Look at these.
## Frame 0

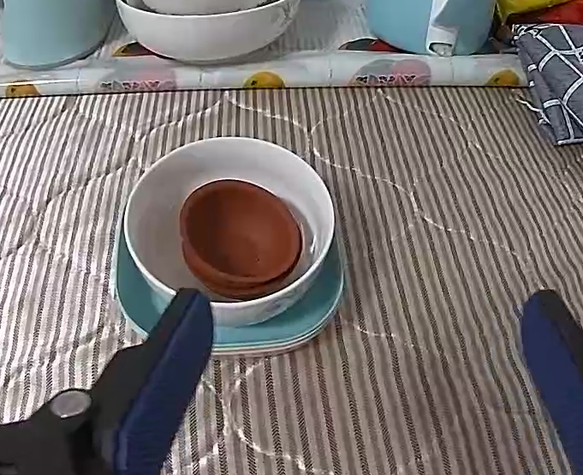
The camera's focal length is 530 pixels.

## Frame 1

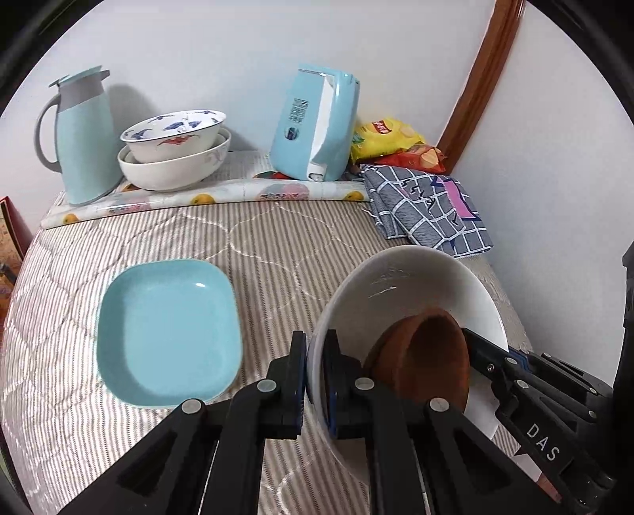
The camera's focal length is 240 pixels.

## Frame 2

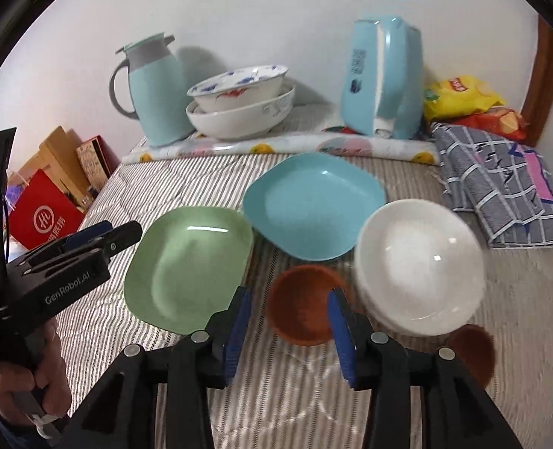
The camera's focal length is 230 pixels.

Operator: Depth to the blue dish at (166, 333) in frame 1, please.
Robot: Roughly 8.0in
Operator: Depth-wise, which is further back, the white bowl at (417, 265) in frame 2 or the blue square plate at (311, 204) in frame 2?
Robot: The blue square plate
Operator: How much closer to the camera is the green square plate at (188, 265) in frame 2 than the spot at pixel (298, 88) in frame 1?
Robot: 2.4in
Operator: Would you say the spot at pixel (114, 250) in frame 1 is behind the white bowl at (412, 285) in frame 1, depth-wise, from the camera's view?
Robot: Yes
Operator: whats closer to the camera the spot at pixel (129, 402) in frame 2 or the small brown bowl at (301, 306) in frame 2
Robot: The spot at pixel (129, 402) in frame 2
